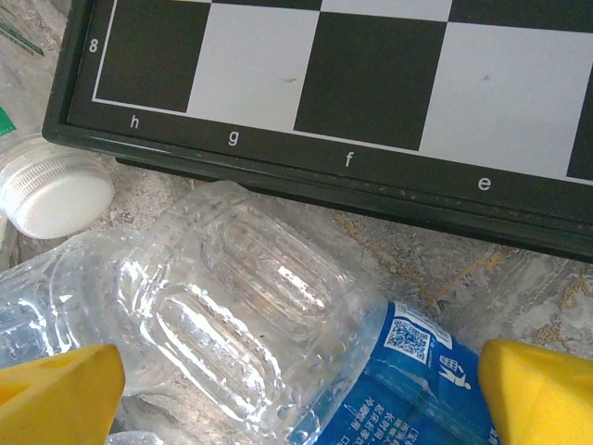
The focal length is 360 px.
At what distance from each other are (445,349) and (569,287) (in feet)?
0.24

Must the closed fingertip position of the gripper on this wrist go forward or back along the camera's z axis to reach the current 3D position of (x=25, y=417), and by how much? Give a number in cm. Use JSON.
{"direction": "back", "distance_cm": 3.1}

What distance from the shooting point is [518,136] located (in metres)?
0.10

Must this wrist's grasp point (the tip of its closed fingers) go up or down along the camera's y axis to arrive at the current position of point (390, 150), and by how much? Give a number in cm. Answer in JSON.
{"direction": "up", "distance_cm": 5.7}

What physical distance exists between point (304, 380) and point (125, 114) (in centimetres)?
11.0

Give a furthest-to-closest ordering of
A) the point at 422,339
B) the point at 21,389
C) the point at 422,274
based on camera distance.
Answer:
the point at 422,274 > the point at 422,339 > the point at 21,389

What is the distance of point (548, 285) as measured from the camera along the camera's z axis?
13.3 cm

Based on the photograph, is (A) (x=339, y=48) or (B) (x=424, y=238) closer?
(A) (x=339, y=48)

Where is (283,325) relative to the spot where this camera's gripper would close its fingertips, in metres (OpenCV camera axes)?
(-0.005, -0.008, 0.002)

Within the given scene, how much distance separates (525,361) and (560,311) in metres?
0.07

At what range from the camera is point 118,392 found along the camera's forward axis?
93 millimetres

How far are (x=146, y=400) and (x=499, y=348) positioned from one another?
0.15 metres

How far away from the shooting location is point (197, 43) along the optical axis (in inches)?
4.96

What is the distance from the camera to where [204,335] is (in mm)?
97

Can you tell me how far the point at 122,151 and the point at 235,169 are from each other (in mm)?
45

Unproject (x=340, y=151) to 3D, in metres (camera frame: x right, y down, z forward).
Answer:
(0.013, -0.022, 0.113)

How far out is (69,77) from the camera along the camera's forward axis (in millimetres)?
137

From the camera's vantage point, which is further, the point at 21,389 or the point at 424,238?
the point at 424,238

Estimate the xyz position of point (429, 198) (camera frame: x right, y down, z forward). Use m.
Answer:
(0.039, -0.007, 0.106)

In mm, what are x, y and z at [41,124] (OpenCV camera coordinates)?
(-103, -39, 143)

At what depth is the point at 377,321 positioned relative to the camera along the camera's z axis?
9.8cm

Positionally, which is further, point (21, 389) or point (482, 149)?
point (482, 149)

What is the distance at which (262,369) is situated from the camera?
0.307 ft

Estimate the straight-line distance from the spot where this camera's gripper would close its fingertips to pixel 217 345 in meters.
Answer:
0.02

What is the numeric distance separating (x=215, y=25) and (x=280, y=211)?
7.5 cm

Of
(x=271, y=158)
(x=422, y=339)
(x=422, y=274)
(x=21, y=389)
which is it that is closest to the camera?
(x=21, y=389)

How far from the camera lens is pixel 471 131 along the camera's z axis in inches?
4.09
